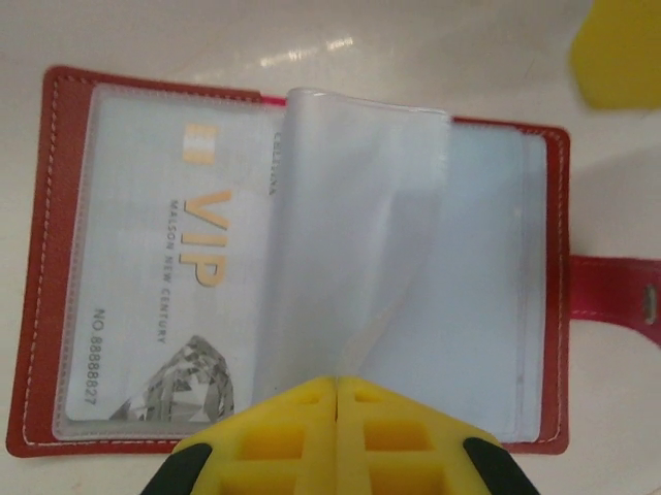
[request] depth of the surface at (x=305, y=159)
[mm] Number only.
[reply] 117
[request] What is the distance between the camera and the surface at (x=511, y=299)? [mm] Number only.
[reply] 131
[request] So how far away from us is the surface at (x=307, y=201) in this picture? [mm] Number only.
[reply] 117
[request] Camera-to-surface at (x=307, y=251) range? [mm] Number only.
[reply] 117
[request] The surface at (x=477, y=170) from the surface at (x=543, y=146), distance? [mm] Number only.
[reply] 26
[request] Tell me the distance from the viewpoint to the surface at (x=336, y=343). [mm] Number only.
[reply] 119
